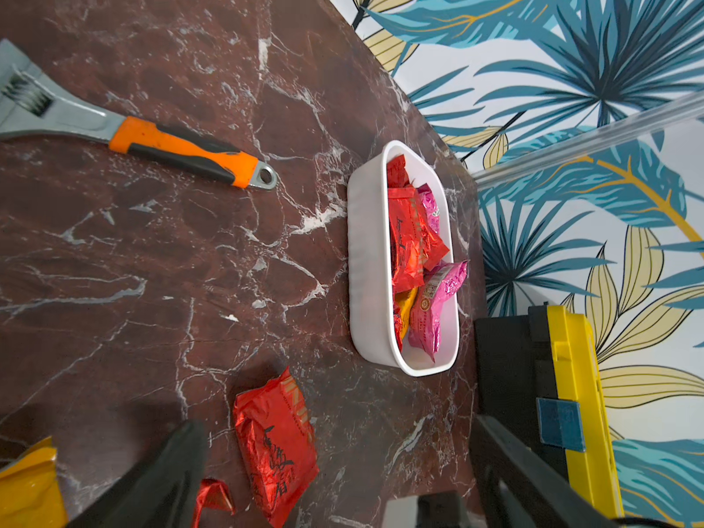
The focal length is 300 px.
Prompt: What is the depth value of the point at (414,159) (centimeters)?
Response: 37.8 cm

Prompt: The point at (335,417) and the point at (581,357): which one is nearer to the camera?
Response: The point at (335,417)

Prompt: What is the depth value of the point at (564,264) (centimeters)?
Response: 69.5 cm

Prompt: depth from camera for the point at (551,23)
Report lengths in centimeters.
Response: 47.7 cm

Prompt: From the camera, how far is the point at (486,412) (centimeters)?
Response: 57.4 cm

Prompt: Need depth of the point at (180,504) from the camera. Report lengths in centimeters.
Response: 7.9 cm

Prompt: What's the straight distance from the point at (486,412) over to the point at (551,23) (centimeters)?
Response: 62.3 cm

